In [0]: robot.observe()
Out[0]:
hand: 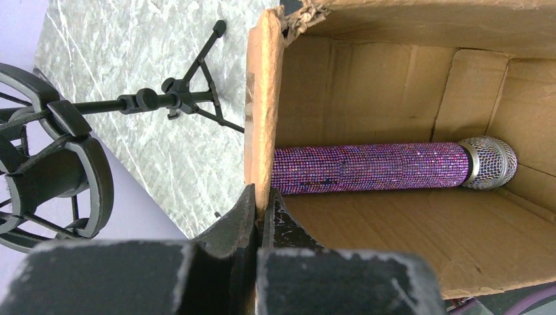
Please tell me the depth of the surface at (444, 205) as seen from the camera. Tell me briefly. 24 cm, roughly.
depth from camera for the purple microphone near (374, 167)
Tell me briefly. Looks like 23 cm.
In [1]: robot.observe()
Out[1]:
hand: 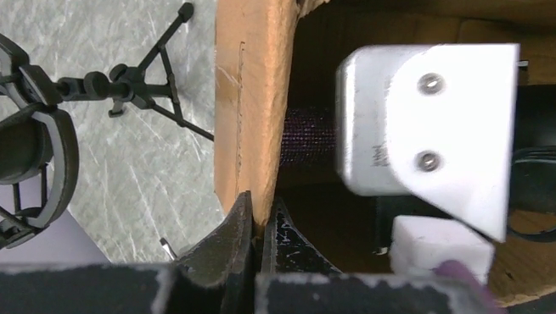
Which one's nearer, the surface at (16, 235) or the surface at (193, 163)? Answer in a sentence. The surface at (16, 235) is nearer.
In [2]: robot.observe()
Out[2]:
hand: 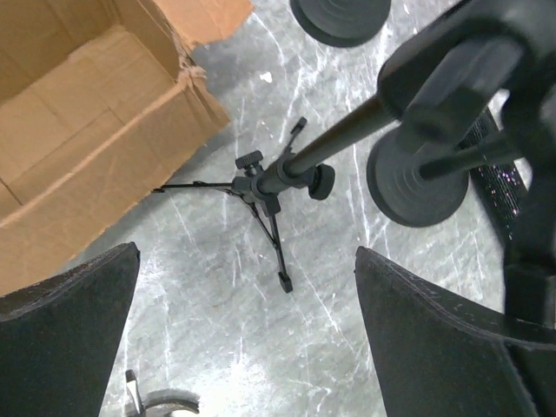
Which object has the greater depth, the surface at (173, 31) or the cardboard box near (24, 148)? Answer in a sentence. I'd go with the cardboard box near (24, 148).
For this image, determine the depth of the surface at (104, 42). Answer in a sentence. I'd say 35 cm.
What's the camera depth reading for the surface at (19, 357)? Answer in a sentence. It's about 7 cm away.
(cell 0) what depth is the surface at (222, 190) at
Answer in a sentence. It's about 46 cm away.
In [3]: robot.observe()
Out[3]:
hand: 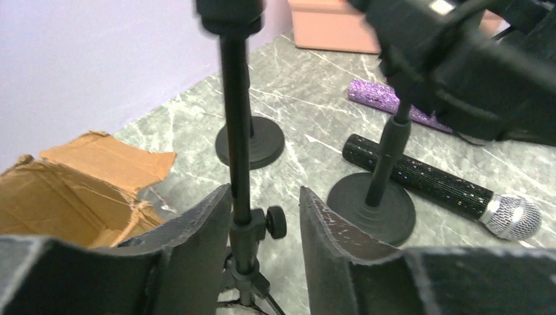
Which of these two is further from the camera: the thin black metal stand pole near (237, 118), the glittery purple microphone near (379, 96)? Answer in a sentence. The glittery purple microphone sits farther back.
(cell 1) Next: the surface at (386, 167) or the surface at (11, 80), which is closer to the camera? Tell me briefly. Looks like the surface at (386, 167).
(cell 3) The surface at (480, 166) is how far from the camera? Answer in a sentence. It's 40 cm away.
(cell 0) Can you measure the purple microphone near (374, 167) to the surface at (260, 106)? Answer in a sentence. That's roughly 15 cm.
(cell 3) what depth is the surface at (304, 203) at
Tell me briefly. Maybe 12 cm.
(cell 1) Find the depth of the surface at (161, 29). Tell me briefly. Roughly 43 cm.
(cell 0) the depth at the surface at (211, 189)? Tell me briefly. About 47 cm from the camera.
